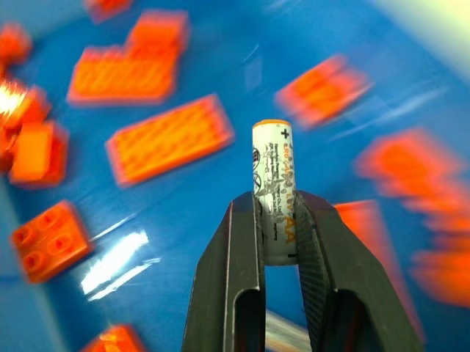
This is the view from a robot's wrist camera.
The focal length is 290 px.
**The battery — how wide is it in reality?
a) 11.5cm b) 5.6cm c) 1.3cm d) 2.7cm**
c) 1.3cm

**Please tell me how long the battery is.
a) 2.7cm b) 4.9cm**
b) 4.9cm

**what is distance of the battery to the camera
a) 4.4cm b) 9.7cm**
b) 9.7cm

